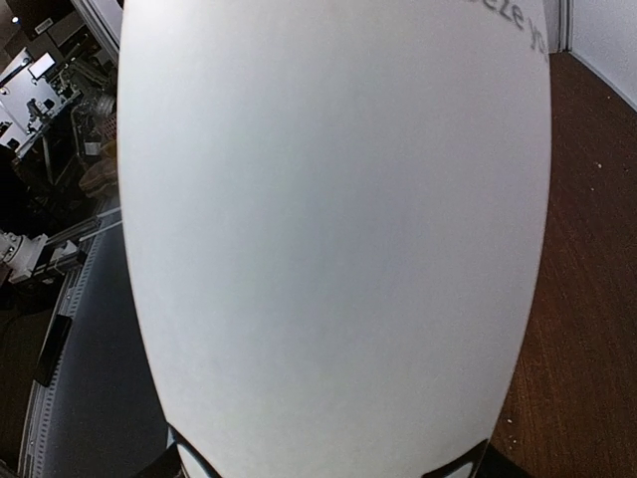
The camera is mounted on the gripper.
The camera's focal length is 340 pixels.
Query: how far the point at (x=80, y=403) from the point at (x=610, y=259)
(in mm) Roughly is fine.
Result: roughly 817 mm
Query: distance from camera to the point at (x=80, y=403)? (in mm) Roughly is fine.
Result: roughly 427 mm
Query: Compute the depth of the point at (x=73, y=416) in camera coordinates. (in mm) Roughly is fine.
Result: roughly 415 mm
